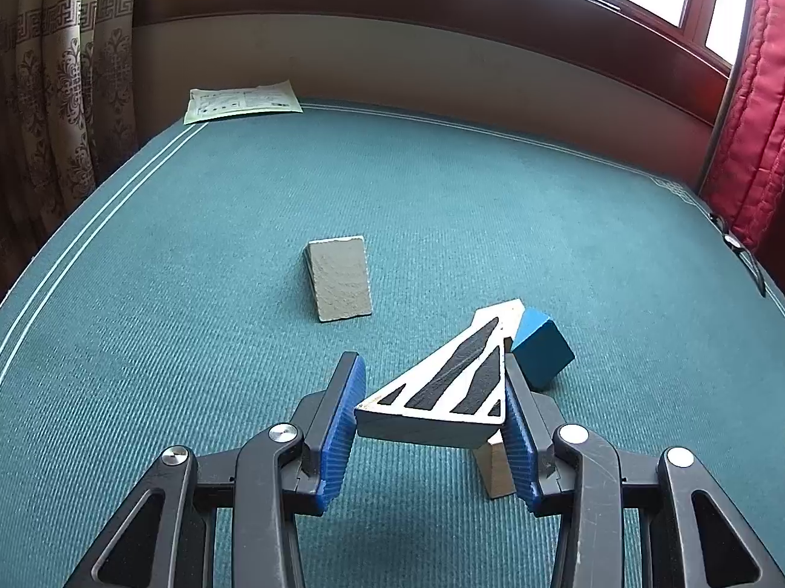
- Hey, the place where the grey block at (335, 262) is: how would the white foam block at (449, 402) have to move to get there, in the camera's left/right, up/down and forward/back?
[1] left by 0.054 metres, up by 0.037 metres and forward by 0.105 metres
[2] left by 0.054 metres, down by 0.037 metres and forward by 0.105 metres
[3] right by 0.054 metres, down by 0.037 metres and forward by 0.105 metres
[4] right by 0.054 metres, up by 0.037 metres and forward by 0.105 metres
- 1
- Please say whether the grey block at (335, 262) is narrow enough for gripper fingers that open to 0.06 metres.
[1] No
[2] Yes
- 2
